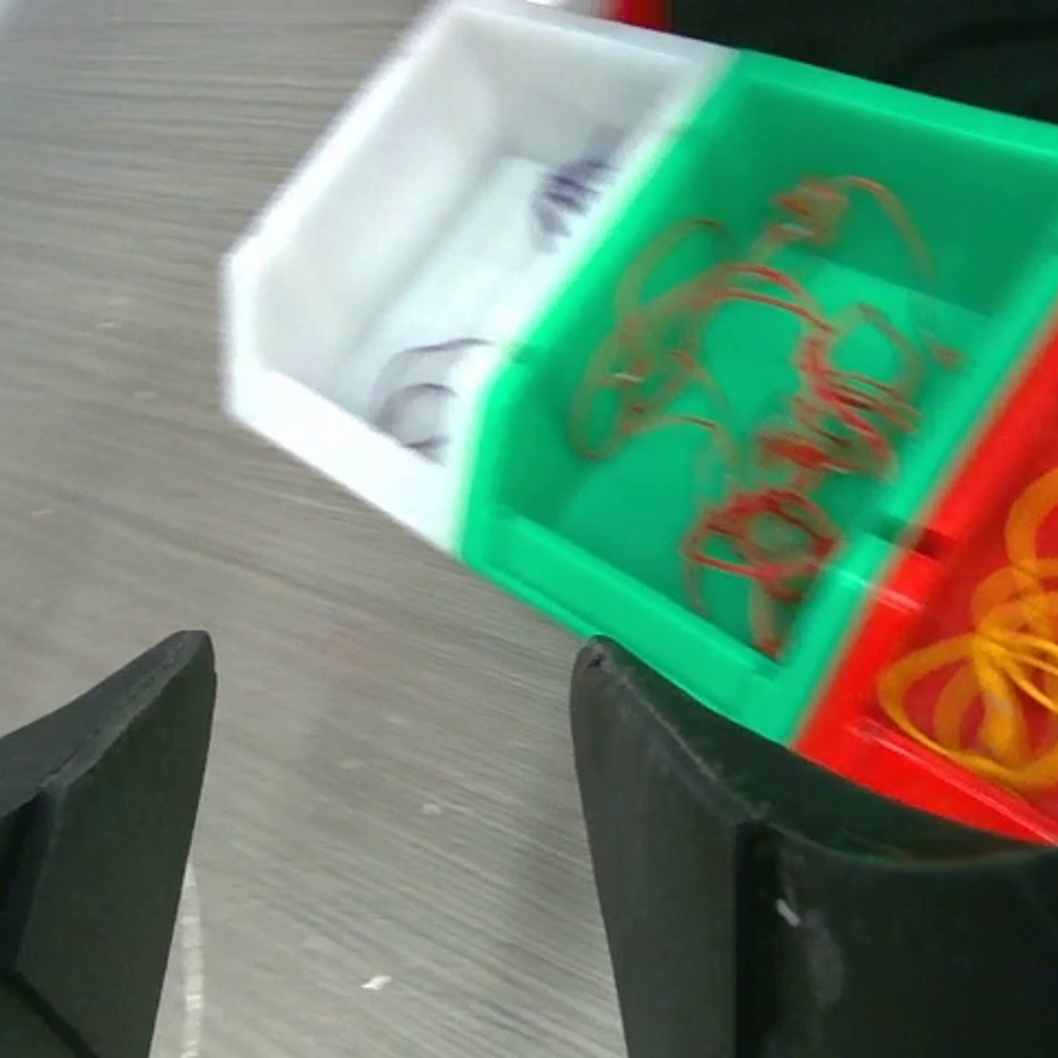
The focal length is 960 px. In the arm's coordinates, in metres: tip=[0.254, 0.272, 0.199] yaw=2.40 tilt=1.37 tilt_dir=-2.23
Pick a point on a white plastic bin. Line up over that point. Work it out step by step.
White plastic bin: at (400, 263)
Going straight down, the gripper lands at: (611, 842)
Offset right in the picture: about -0.060 m
Offset up in the picture: about 0.235 m
Picture right, in the arm's axes = (cos(yaw), sin(yaw)) = (cos(2.40), sin(2.40)) = (-0.737, 0.675)
Picture up, in the arm's axes = (-sin(yaw), cos(yaw)) = (-0.675, -0.737)
Move = offset right * picture right + offset up * picture up = -0.060 * (-0.737, 0.675) + 0.235 * (-0.675, -0.737) = (-0.114, -0.214) m
Goal = tip + move = (0.254, 0.272) + (-0.114, -0.214) = (0.140, 0.058) m
Length of the move = sqrt((-0.114)^2 + (-0.214)^2) = 0.242 m
Lined up to begin with (within 0.02 m)? 0.242 >= 0.02, so no
